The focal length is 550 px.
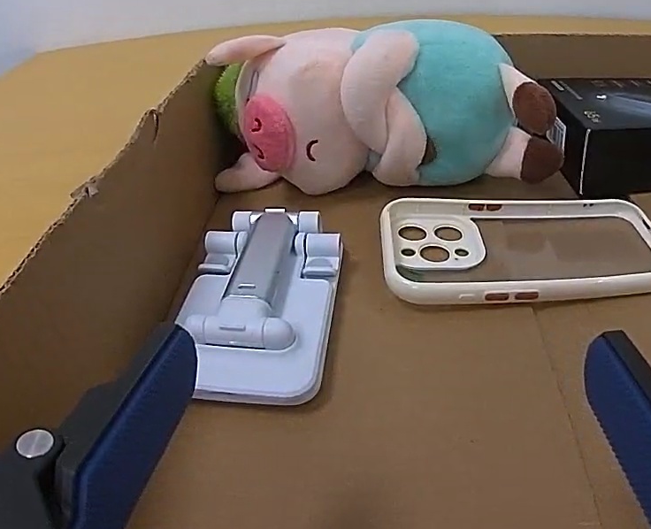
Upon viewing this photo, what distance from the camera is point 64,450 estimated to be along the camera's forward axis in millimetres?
74

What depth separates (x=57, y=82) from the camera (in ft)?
2.126

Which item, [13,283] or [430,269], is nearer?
[13,283]

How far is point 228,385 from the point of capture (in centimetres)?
19.9

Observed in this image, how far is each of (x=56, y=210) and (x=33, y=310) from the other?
0.772ft

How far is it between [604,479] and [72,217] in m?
0.202

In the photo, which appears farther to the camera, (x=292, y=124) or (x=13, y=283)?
(x=292, y=124)

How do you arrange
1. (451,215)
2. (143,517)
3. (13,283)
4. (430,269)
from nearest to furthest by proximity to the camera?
(13,283)
(143,517)
(430,269)
(451,215)

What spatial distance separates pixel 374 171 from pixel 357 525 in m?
0.202

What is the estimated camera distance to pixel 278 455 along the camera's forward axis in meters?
0.186

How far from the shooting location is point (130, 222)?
0.716ft

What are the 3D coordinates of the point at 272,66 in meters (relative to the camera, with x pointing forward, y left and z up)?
(0.286, 0.031, 0.108)

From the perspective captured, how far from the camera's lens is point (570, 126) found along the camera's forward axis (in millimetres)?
298

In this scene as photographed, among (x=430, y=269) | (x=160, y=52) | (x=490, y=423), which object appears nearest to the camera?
(x=490, y=423)

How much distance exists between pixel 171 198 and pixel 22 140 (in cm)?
33.0

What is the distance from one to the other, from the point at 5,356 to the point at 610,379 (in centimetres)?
15.1

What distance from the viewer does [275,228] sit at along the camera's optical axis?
0.259 metres

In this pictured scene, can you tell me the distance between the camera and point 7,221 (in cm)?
35.0

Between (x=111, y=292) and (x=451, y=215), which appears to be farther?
(x=451, y=215)

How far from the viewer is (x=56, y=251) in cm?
16.5

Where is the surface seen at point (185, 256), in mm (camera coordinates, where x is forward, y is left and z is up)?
(275, 72, 3)

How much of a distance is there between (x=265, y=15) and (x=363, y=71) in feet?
2.109

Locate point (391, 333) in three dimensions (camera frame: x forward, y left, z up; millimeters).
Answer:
(230, -27, -30)
